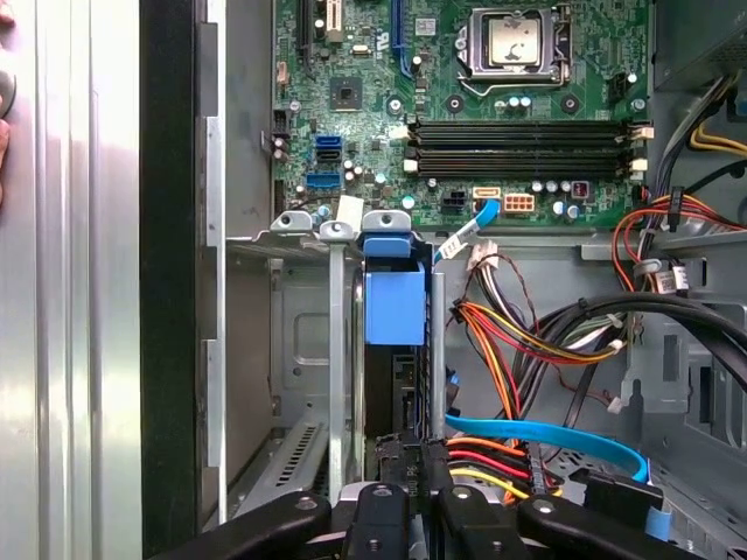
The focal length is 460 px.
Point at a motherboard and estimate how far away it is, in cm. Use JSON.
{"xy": [424, 107], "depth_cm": 30.4}
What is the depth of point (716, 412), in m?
0.26
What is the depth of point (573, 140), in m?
0.30
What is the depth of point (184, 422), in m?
0.15
